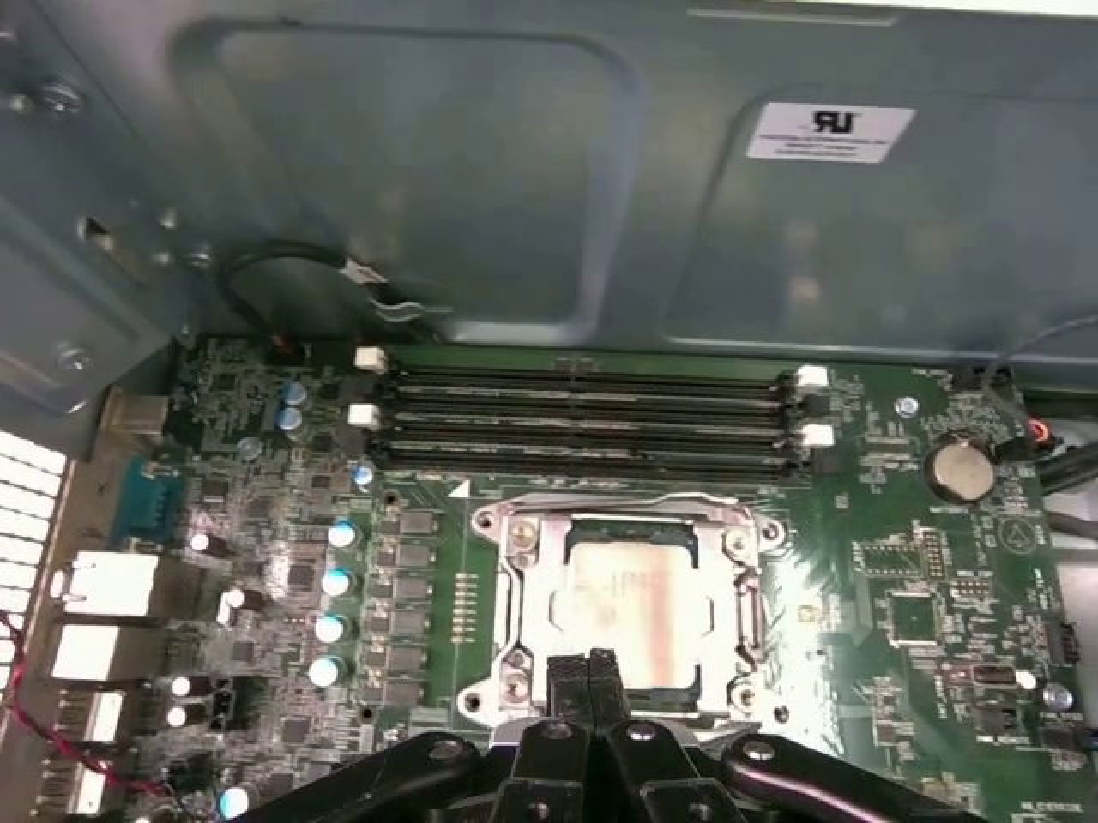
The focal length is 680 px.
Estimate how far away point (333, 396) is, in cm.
23.7
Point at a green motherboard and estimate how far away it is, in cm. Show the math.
Location: (910, 650)
Opposite edges: (208, 567), (1061, 597)
Size in pixels = √((1061 − 208)² + (597 − 567)²) = 854 px
Physical size ≈ 27.8 cm
Distance from the camera = focal length × physical size ÷ size in pixels = 680 × 27.8 ÷ 854 = 22.1 cm
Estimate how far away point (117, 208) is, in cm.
16.2
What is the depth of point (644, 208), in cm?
17.0
